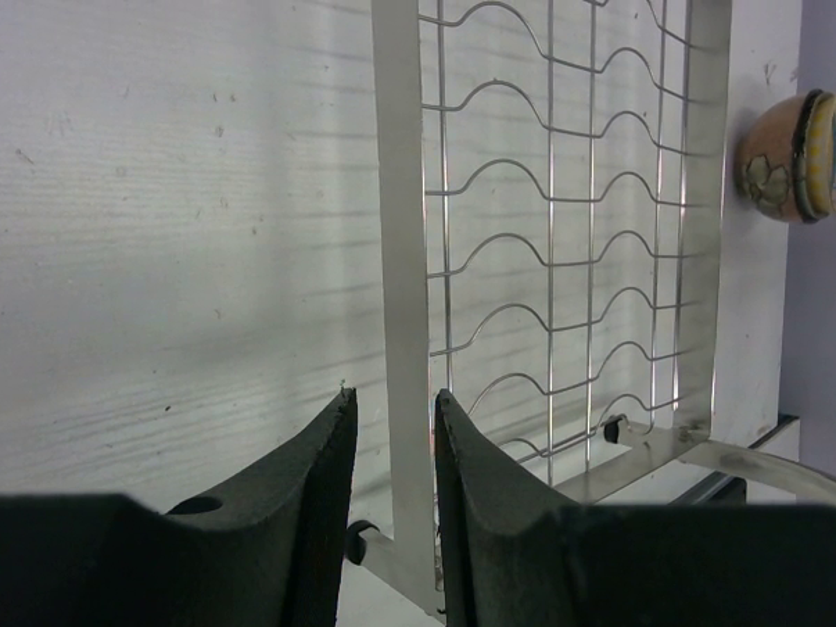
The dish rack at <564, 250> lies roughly 28.6 cm from the fingertips.
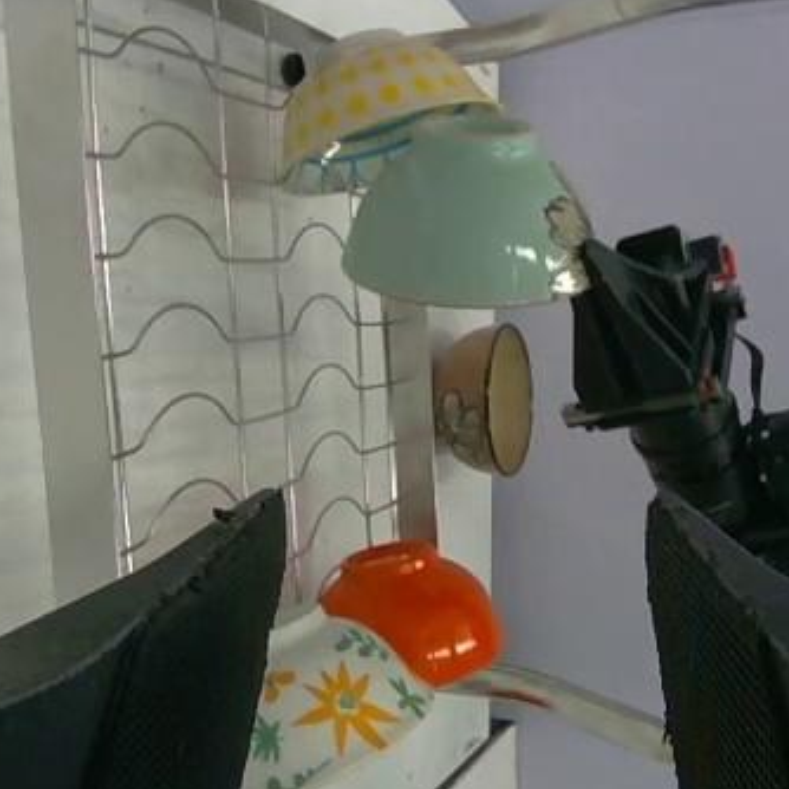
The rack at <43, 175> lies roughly 22.9 cm from the fingertips.
